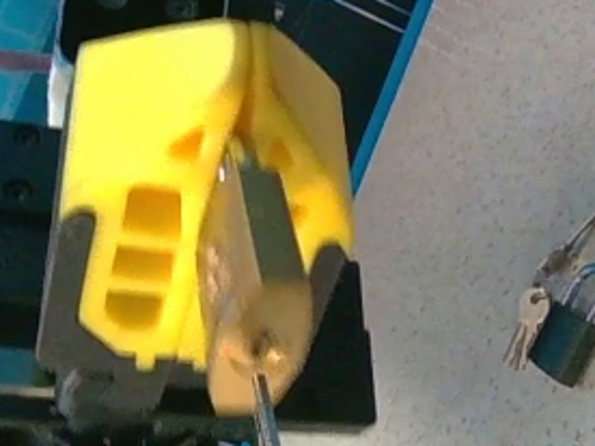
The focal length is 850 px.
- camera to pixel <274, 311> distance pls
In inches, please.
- 4.1 inches.
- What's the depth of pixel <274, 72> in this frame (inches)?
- 5.1 inches.
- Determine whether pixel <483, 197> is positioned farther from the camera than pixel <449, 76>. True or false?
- False.
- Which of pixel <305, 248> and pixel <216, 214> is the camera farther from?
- Pixel <305, 248>.
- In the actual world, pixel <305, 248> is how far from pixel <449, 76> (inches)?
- 20.1 inches.
